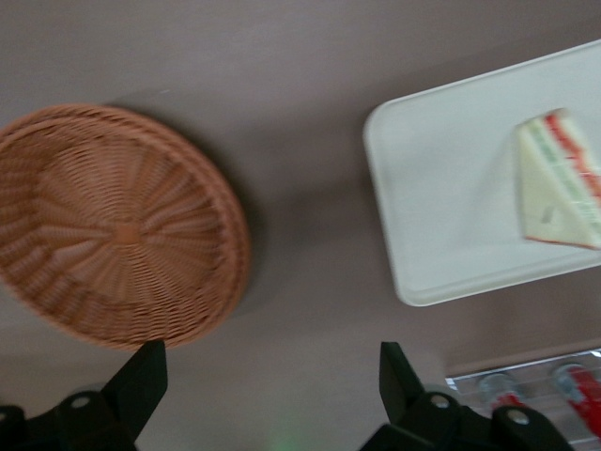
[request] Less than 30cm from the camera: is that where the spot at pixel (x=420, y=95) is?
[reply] no
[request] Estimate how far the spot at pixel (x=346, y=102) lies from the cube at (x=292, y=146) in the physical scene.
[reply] cube not visible
